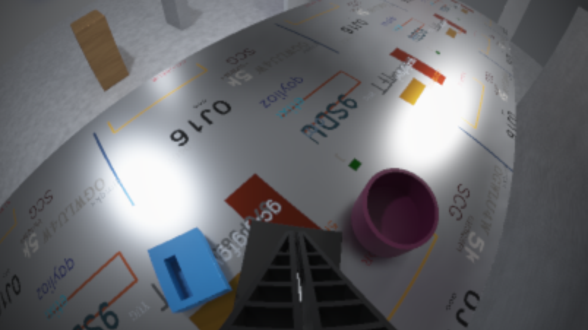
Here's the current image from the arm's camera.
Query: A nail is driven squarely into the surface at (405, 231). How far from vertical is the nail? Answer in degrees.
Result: 0°
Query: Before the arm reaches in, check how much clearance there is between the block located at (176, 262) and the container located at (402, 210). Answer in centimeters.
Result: 13 cm
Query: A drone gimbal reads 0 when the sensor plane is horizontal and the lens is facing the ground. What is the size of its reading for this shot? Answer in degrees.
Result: 32°
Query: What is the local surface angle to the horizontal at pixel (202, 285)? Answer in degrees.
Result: 0°
